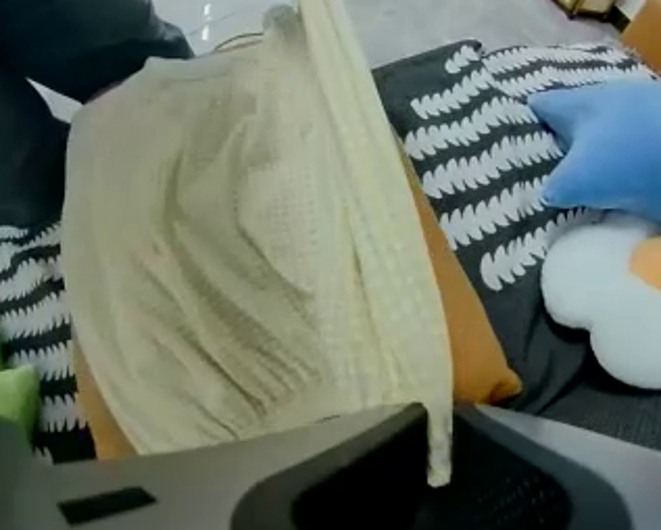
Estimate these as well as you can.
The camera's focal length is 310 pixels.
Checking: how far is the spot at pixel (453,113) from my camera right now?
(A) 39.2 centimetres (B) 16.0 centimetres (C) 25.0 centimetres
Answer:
(A)
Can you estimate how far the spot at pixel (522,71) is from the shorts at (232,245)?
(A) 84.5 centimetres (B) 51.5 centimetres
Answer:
(B)
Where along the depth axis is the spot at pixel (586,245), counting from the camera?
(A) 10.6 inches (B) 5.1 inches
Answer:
(A)
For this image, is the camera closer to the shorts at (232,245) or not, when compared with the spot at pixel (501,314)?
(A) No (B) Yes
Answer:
(B)
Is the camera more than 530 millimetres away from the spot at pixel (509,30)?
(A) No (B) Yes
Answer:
(B)
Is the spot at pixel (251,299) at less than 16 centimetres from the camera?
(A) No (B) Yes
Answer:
(A)
